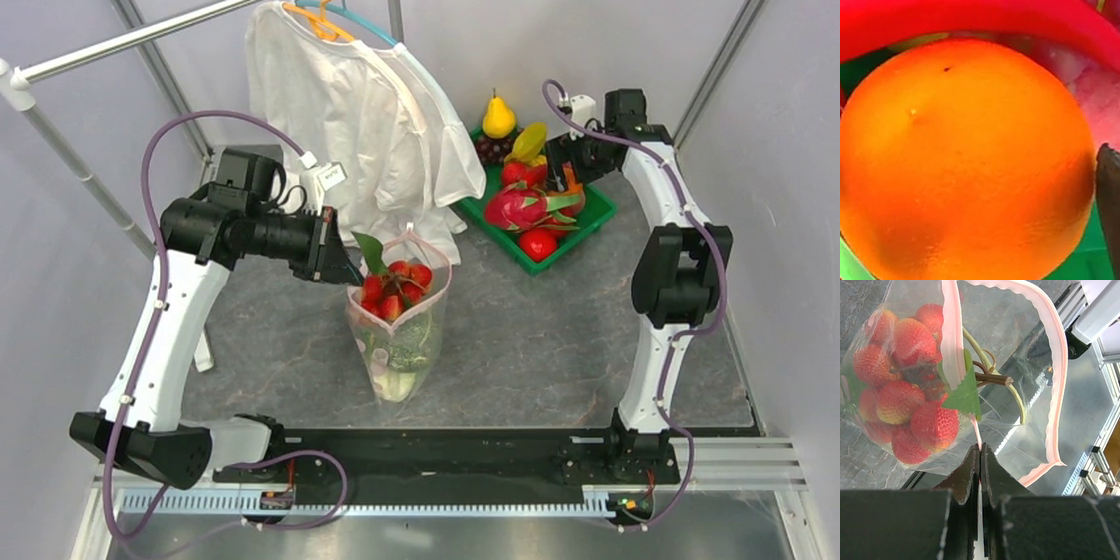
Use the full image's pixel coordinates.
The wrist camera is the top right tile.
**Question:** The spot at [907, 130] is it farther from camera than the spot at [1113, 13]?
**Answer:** No.

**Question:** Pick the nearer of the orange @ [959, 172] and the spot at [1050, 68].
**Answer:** The orange @ [959, 172].

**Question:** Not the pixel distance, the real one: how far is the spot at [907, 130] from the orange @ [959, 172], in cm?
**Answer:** Approximately 1.6 centimeters.

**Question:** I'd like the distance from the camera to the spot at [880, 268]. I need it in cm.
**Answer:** Approximately 14.3 centimeters.

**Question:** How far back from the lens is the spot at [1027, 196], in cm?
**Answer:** Approximately 13.1 centimeters.

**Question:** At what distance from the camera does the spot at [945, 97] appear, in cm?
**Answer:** Approximately 13.1 centimeters.

